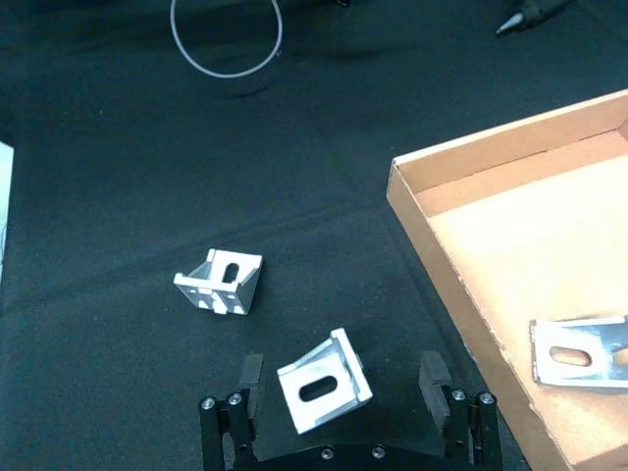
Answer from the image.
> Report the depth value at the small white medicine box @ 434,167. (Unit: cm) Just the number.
not in view
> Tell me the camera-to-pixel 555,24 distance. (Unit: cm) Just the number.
37.1
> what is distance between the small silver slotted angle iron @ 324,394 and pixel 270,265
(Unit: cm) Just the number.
8.8
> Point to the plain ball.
not visible
